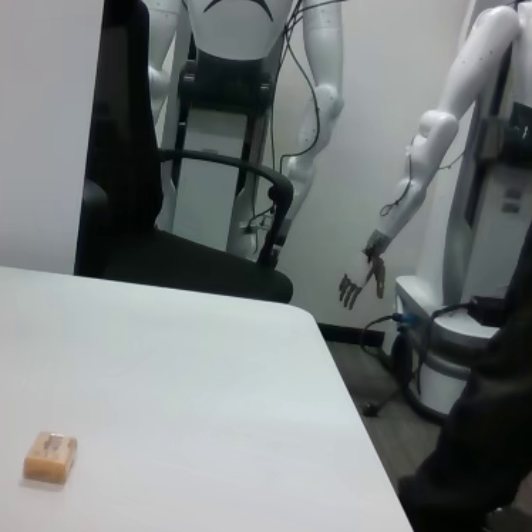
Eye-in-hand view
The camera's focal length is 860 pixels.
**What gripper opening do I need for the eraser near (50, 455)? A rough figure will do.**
1 in

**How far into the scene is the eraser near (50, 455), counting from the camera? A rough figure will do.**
18 in

